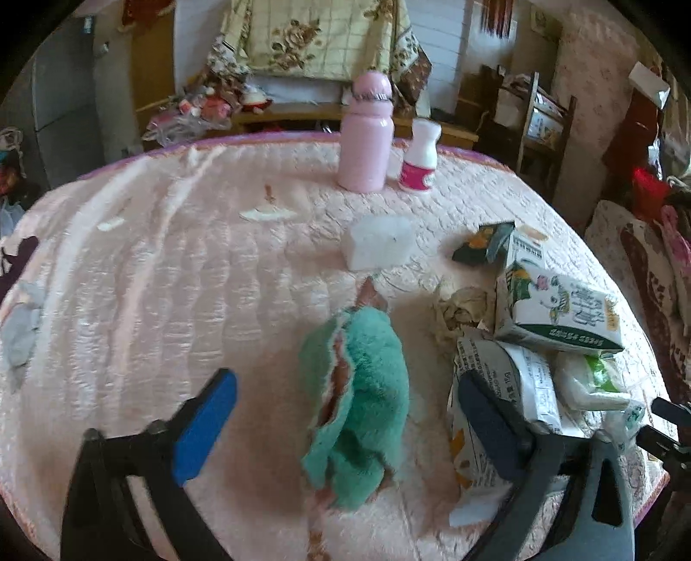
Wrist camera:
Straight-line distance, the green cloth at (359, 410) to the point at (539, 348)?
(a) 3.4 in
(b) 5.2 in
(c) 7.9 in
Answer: (b) 5.2 in
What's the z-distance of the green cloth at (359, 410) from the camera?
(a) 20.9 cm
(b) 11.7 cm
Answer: (b) 11.7 cm
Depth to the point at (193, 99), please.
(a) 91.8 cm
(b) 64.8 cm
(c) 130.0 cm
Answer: (a) 91.8 cm
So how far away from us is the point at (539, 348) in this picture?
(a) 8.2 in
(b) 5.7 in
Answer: (b) 5.7 in
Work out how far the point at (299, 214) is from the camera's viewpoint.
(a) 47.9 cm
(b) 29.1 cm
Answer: (b) 29.1 cm
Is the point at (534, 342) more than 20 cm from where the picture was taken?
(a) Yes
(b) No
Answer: (b) No
